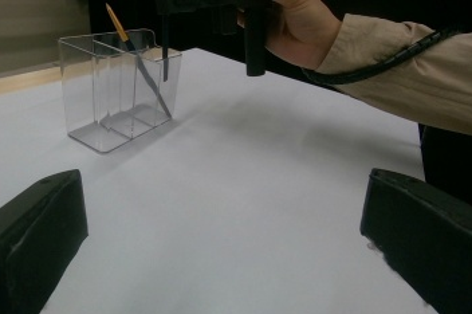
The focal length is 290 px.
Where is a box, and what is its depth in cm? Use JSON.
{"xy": [111, 101], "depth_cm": 27.6}
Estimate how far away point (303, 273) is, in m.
0.218
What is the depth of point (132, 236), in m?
0.220
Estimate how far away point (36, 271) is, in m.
0.065
